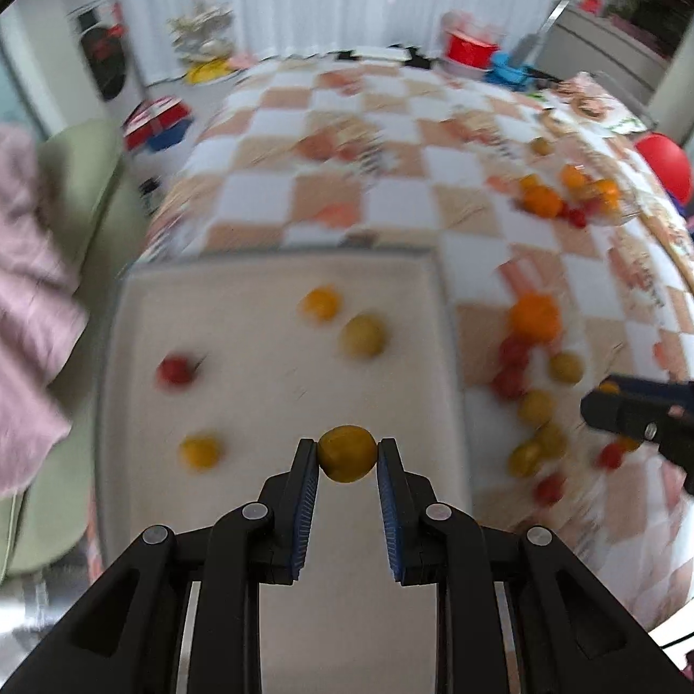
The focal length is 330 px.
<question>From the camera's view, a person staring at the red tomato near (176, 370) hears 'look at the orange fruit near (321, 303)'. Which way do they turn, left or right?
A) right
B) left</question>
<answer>A)</answer>
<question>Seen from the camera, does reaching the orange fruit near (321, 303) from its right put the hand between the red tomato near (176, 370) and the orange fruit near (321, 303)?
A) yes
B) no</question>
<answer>B)</answer>
